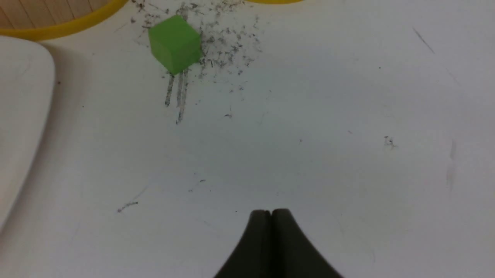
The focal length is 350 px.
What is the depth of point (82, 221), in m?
0.273
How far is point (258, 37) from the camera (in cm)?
38.0
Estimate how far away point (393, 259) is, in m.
0.295
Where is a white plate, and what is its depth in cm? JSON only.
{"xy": [26, 60], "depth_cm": 30.7}
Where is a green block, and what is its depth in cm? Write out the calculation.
Pixel: (174, 38)
Edge pixels: (162, 22), (189, 65)
Size in the image = sqrt((189 - 162)^2 + (65 - 22)^2) = 51 px
Physical size ≈ 4.6 cm
Depth = focal length * physical size / size in the image = 350 * 4.6 / 51 = 31.6 cm
